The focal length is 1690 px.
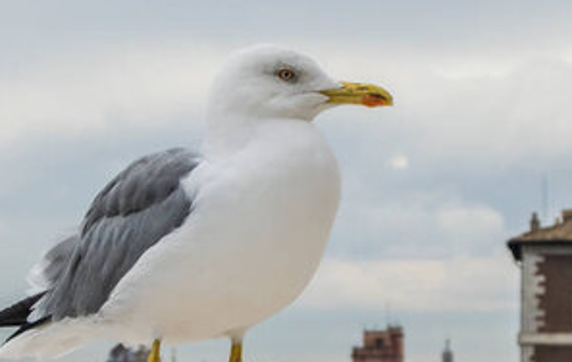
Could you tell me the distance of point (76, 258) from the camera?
5.04 m

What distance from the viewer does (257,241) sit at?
4.45 metres

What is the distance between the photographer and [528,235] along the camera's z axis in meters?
35.7

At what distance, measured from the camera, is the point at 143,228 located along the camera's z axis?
471cm

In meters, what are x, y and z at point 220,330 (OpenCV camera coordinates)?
(-0.18, 0.41, 4.66)

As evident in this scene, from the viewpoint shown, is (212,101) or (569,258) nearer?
(212,101)

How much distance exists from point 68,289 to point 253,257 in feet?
2.58

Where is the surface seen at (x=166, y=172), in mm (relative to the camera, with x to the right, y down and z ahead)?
(-334, -24, 4761)

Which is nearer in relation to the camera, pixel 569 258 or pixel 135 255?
pixel 135 255

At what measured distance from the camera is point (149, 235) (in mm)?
4666

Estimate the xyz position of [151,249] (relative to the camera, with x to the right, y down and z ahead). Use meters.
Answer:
(-0.37, 0.19, 4.61)

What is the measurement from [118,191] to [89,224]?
7.7 inches

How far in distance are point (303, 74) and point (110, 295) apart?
83 cm

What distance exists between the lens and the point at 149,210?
4.73m

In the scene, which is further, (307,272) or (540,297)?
(540,297)

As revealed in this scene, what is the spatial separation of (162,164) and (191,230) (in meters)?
0.36

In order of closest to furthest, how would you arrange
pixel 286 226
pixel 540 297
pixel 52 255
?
pixel 286 226 < pixel 52 255 < pixel 540 297

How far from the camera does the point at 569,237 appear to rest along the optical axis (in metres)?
35.2

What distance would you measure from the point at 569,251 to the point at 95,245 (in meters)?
31.1

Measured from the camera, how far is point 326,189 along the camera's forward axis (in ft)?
14.8

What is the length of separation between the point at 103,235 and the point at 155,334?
413 millimetres

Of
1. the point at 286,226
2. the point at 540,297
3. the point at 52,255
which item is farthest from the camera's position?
the point at 540,297

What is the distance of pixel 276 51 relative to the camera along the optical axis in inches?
181
